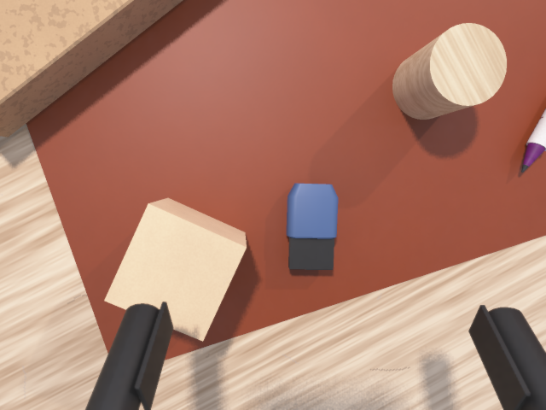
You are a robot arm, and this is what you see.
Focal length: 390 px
<question>Which has the lower depth value, the plug at (311,226) or the block at (179,265)?</question>
<answer>The block</answer>
<question>Which has the lower depth value, the spot at pixel (175,371) or the cylinder at (450,73)?</question>
<answer>The cylinder at (450,73)</answer>
<question>Which has the lower depth value, the spot at pixel (56,98) or the spot at pixel (177,324)?</question>
<answer>The spot at pixel (177,324)</answer>
<question>How far does the camera sit from the spot at pixel (486,254)? Round it. Write numbers in words.</question>
<answer>Nineteen centimetres</answer>
<question>Could you work out the distance between the plug at (311,226) and the cylinder at (450,73)? Round it. Write numbers in words.</question>
<answer>Eight centimetres</answer>
<question>Estimate the camera's range to the spot at pixel (37,197). Round it. Write numbers in words.</question>
<answer>Seventeen centimetres</answer>
